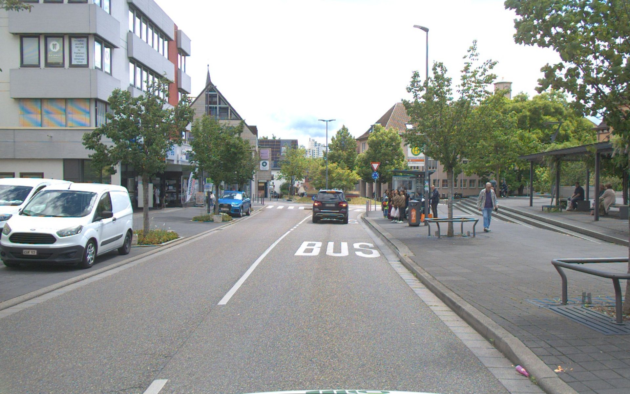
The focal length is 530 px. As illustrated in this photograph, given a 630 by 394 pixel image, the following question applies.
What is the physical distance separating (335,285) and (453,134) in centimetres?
938

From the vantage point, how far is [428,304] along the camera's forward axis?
7.64m

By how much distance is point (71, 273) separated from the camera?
34.9ft

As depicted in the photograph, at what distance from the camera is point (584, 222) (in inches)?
727

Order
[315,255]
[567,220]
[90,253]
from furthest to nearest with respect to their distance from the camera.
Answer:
[567,220] > [315,255] > [90,253]

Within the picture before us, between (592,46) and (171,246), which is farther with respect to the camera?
(171,246)

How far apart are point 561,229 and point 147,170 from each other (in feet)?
45.3

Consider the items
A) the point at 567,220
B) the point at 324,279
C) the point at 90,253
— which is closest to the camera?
the point at 324,279

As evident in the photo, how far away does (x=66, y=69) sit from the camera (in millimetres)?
31610

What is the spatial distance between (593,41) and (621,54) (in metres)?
0.49

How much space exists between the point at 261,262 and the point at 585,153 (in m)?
14.8

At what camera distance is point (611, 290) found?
25.6 ft

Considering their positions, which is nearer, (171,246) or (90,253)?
(90,253)

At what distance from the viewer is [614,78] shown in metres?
6.15

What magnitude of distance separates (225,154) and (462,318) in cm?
2511

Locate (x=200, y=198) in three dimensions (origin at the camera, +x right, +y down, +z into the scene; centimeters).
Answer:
(-1011, 39, 4493)

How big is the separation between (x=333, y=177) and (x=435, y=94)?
50453mm

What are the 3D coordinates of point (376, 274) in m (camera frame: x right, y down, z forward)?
(1.10, 1.50, 10.29)

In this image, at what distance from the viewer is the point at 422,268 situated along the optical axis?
34.8ft

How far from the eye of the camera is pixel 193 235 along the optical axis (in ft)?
67.0

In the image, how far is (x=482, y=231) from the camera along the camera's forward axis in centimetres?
1893

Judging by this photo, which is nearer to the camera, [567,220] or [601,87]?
[601,87]

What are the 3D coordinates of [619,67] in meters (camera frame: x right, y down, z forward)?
(3.31, -1.33, 5.85)
